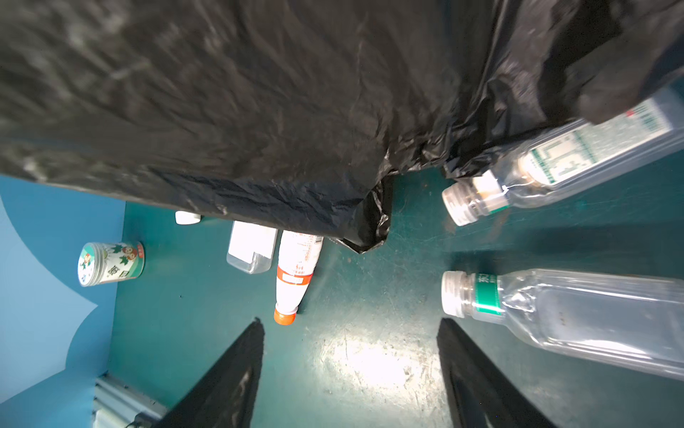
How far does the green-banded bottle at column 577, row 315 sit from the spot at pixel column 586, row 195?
around 4.3 inches
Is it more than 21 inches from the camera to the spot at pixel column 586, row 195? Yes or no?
no
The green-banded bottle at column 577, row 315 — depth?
around 6.9 inches
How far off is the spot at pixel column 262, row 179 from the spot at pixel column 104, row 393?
around 32.2 inches
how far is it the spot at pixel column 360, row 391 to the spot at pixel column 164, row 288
around 18.0 inches
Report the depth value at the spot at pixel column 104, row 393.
around 22.6 inches
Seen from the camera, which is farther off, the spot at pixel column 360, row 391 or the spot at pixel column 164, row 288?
the spot at pixel column 164, row 288
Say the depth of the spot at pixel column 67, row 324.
around 22.0 inches
